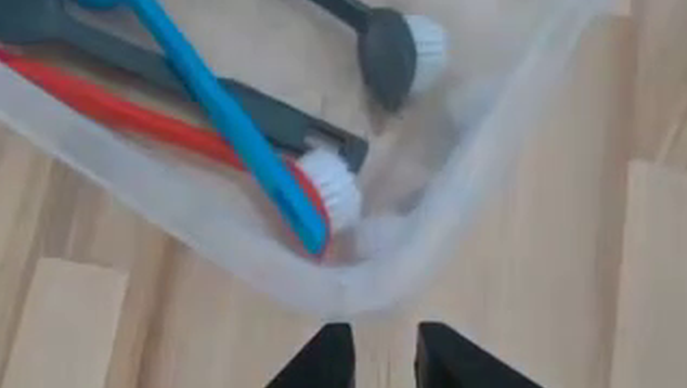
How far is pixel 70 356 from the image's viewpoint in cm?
30.3

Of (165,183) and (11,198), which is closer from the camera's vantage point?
(165,183)

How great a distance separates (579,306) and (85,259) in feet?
0.771

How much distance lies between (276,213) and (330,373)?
24.9cm

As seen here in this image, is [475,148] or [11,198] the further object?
[11,198]

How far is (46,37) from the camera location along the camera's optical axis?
0.320 metres

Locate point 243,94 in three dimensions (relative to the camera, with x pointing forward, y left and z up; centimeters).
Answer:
(33.5, 4.7, 4.7)

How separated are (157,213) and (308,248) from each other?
0.127m

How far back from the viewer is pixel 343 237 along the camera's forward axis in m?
0.333

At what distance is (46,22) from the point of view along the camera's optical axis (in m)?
0.320

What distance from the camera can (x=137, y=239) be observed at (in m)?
0.320

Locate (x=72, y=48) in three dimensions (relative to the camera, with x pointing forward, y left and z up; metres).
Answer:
(0.328, 0.126, 0.067)

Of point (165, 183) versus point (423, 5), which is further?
point (423, 5)

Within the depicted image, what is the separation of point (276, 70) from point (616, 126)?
178 mm

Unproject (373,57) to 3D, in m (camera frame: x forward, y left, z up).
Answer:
(0.343, -0.014, 0.065)

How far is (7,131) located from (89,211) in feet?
0.180

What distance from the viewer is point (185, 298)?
31.6 cm

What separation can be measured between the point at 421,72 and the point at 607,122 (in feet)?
0.362

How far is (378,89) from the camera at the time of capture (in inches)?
13.58

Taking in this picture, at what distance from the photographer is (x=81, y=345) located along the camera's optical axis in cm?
30.5

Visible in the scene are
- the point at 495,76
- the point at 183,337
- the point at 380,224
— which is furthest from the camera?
the point at 495,76

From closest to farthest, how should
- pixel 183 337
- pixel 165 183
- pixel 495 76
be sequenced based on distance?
1. pixel 165 183
2. pixel 183 337
3. pixel 495 76

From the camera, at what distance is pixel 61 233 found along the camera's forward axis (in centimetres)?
31.6
